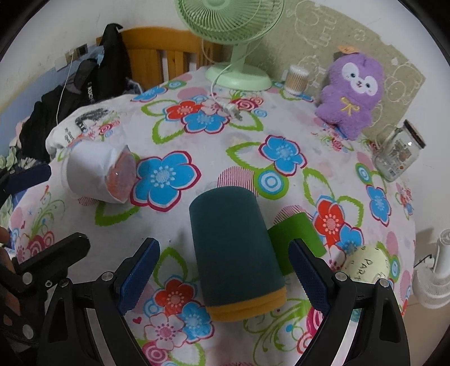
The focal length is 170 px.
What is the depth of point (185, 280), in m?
0.153
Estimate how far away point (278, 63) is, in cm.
37.5
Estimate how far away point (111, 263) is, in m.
0.148
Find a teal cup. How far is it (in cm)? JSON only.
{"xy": [236, 256], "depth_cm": 11.8}
